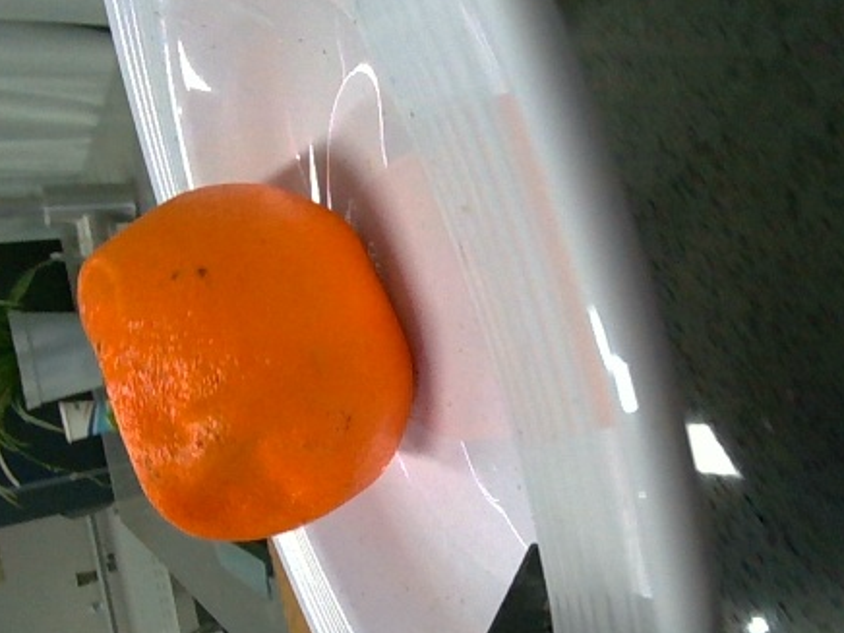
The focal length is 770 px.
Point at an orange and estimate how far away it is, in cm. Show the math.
Location: (239, 318)
Edges: (186, 195), (316, 518)
Size in pixels = sqrt((316 - 186)**2 + (518 - 195)**2) = 348 px
Actual size ~ 6.8 cm
Distance = focal length * actual size / size in pixels = 770 * 6.8 / 348 = 15.0 cm
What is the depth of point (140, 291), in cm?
13.8
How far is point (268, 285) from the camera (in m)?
0.141
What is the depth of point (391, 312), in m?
0.159
